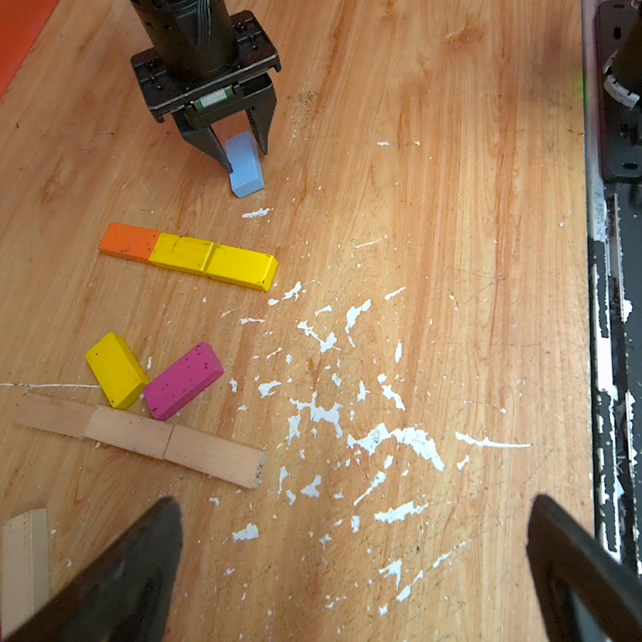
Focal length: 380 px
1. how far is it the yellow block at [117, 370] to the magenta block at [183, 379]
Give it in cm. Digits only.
6.4
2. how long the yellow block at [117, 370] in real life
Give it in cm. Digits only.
6.3
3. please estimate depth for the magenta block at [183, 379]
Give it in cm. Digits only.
31.1
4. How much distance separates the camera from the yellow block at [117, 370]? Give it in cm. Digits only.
32.5
